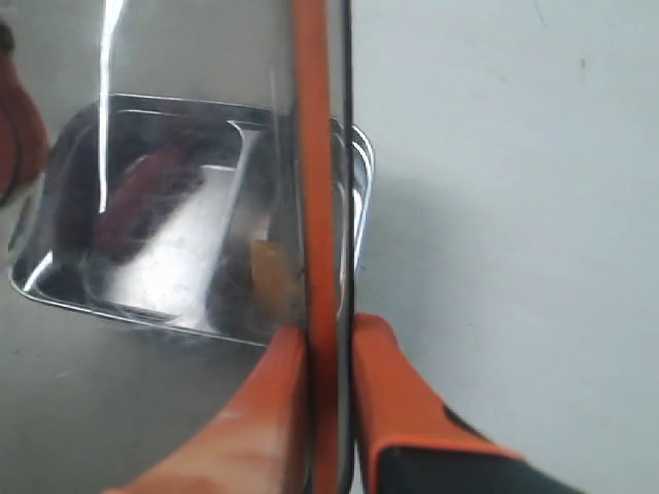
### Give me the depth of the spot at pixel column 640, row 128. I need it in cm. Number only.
37.2

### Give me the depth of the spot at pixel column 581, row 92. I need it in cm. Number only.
39.2

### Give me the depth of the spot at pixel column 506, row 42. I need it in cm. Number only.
42.0

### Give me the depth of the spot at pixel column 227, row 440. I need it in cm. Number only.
7.2

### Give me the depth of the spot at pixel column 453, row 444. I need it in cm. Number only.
7.0

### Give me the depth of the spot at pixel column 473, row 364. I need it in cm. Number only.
32.1

